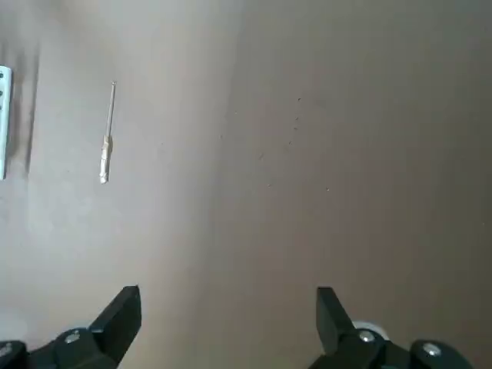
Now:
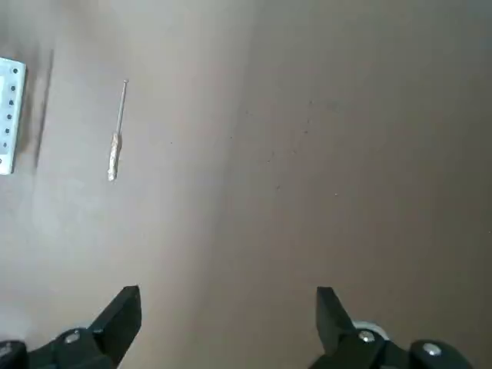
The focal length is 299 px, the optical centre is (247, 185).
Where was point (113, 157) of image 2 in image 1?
[104, 160]
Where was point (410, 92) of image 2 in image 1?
[398, 85]
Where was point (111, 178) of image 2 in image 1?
[103, 181]
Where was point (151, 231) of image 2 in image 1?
[145, 232]
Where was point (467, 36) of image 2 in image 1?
[454, 27]
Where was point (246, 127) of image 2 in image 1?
[236, 125]
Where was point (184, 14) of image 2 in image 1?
[169, 14]
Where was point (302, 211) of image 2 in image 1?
[295, 207]
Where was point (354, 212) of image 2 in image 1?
[346, 206]
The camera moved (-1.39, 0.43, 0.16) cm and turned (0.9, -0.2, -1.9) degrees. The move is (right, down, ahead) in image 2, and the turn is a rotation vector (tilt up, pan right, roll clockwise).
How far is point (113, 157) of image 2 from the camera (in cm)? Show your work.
In image 1: (104, 160)
Lens distortion: small
Corrected for the turn = (104, 160) rotated by (-0.9, 0.2, 1.9) degrees = (106, 160)
Parallax in x = 106 − 113 = -7 px, too small to triangulate
Estimated depth ≈ 58.6 cm
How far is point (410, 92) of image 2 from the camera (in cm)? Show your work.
In image 1: (398, 85)
Lens distortion: small
Corrected for the turn = (398, 85) rotated by (-0.9, 0.2, 1.9) degrees = (402, 95)
Parallax in x = 402 − 410 = -8 px, too small to triangulate
Estimated depth ≈ 55.8 cm
